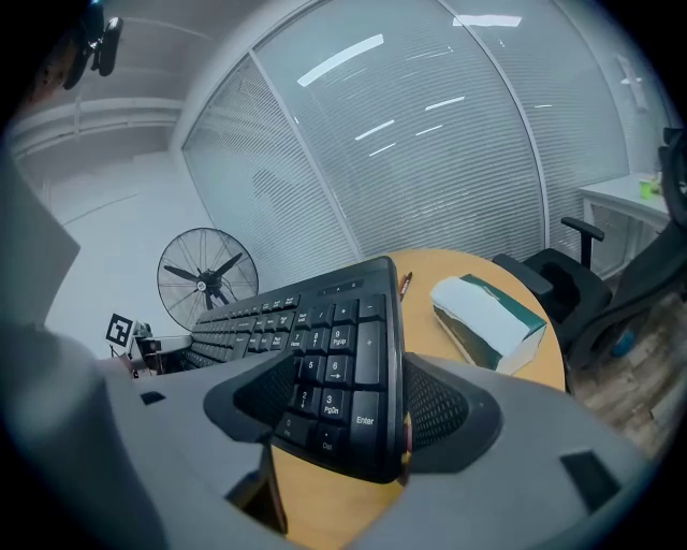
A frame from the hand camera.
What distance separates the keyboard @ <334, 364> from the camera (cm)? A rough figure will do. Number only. 9
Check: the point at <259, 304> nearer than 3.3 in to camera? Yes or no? No
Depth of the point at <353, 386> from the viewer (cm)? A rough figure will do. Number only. 8
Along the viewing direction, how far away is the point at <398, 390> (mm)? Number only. 70
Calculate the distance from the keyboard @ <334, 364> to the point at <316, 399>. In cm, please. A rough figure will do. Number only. 2
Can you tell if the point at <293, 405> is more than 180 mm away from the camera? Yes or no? No
